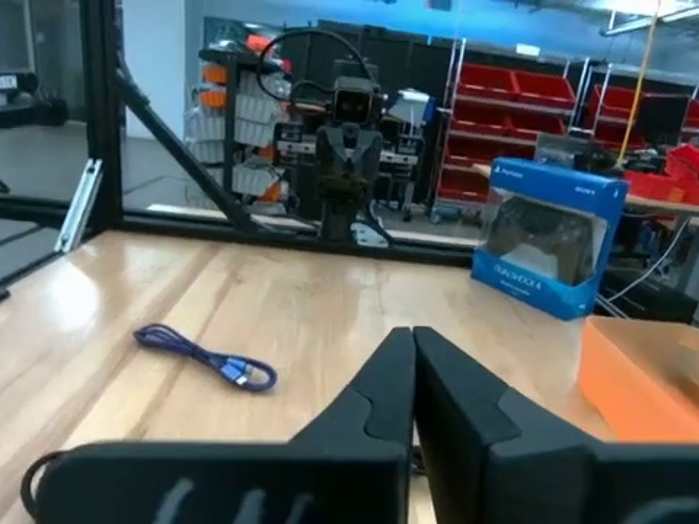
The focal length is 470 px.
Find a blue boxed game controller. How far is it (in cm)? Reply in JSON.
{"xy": [554, 210], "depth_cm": 61.3}
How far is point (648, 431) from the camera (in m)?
0.355
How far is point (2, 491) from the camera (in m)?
0.269
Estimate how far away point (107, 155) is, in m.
0.687
